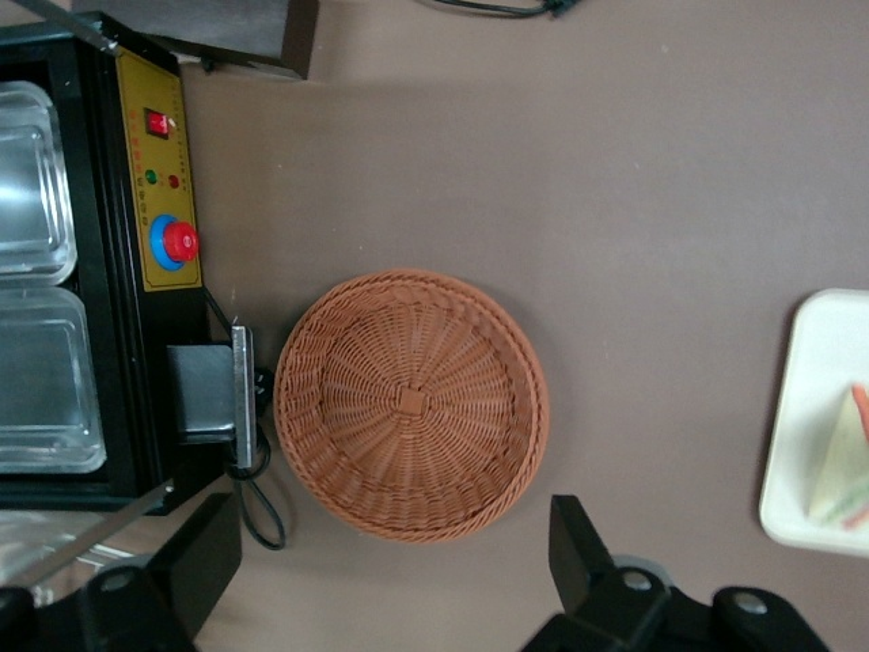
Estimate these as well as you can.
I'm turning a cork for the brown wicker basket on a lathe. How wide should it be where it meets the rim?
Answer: 273 mm
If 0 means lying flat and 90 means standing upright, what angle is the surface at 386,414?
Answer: 2 degrees
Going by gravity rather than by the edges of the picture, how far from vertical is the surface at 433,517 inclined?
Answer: 35 degrees
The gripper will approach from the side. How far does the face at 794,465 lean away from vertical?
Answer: 90 degrees
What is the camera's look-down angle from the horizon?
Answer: 78 degrees
